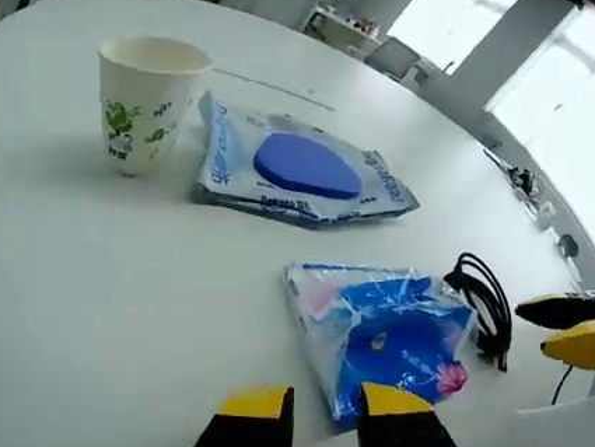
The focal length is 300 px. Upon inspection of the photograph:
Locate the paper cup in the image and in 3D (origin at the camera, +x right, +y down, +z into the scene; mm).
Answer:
[149, 102], at (-85, -69, 143)

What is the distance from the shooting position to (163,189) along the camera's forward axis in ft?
0.614

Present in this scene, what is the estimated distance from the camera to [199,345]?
134 mm

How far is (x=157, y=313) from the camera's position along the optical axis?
0.441ft

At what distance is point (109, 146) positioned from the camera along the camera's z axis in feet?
0.530

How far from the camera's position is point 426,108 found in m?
0.948

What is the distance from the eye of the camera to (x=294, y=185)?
23.8 cm

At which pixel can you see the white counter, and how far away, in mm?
(79,300), 116 mm

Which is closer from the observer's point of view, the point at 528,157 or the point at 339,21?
the point at 528,157

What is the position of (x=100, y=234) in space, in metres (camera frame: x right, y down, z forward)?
(-0.116, 0.003, 0.145)

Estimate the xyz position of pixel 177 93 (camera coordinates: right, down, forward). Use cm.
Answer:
(-7.0, -7.6, 14.9)

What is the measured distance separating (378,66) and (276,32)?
234.9 centimetres

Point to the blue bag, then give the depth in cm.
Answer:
(382, 332), 15.6 cm

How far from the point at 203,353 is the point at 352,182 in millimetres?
206

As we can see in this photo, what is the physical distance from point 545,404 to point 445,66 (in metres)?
3.312

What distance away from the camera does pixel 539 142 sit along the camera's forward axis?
5.660 ft

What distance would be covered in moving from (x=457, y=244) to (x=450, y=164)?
12.17 inches

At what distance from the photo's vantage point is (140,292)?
0.450 ft

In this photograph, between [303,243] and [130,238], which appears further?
[303,243]

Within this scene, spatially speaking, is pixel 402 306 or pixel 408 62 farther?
pixel 408 62
